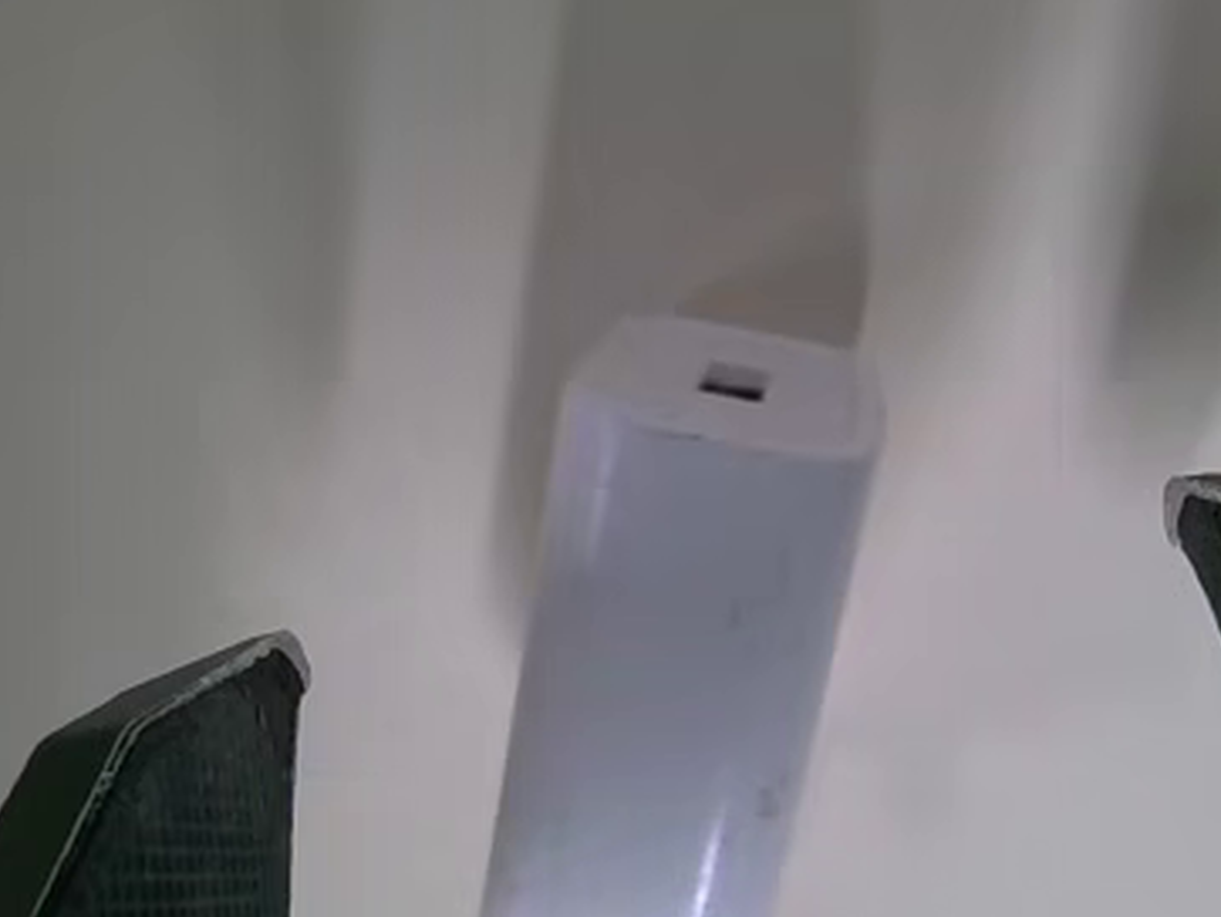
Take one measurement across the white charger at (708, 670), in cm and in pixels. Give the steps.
True size: about 2.2 cm
Edges: (527, 630), (820, 696)
Size in pixels = sqrt((820 - 527)^2 + (696 - 630)^2) = 300 px
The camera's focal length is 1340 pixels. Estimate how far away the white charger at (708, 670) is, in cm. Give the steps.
Depth = focal length * true size / size in pixels = 1340 * 2.2 / 300 = 9.8 cm
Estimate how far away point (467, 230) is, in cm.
12.2
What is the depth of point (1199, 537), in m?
0.098
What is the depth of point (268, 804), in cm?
9.6
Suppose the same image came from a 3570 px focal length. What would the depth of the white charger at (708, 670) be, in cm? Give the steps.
Depth = focal length * true size / size in pixels = 3570 * 2.2 / 300 = 26.2 cm
